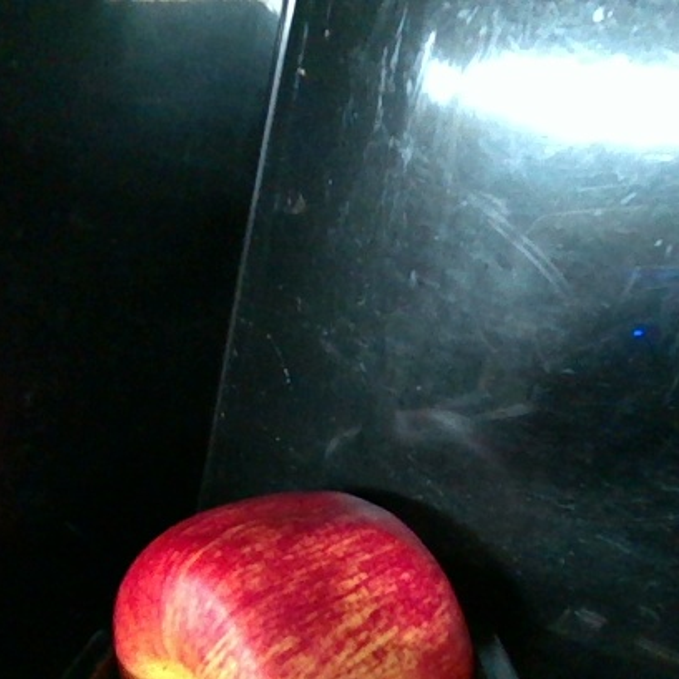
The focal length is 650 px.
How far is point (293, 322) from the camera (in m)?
0.163
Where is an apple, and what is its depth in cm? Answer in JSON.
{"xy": [294, 639], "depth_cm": 11.2}
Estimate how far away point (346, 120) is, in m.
0.146
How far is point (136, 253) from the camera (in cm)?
14.1
